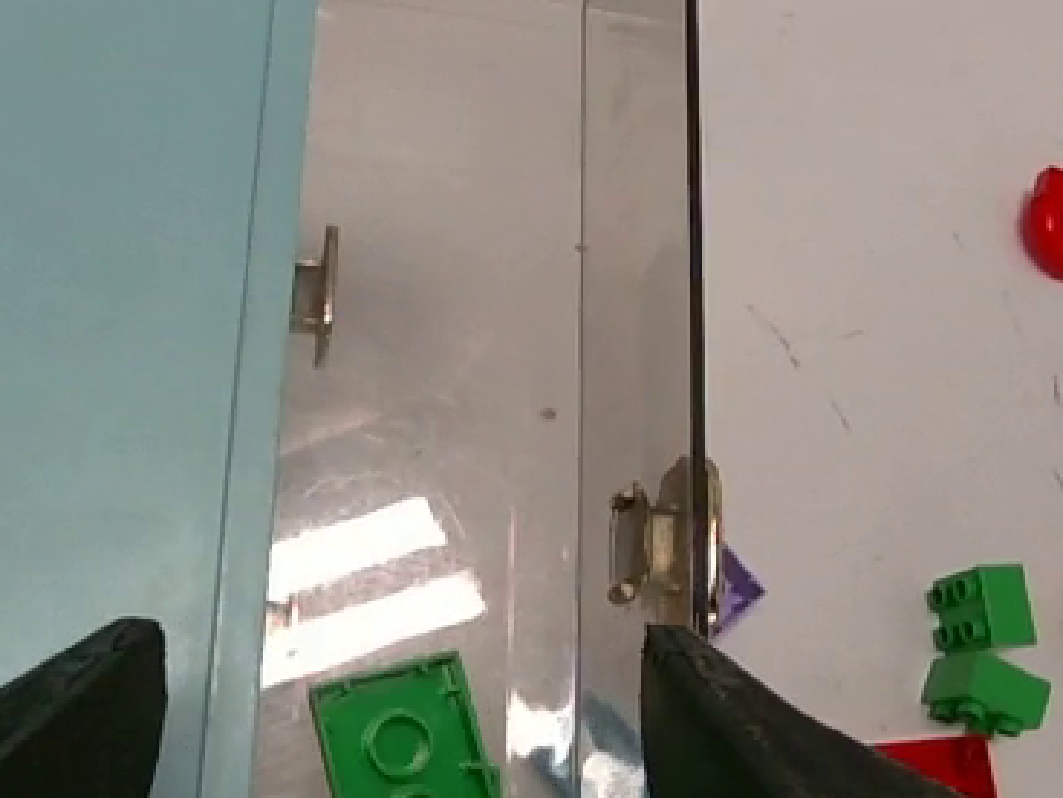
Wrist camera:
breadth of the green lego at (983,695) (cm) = 2.9
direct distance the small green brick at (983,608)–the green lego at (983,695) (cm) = 3.4
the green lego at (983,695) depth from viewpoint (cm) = 42.3
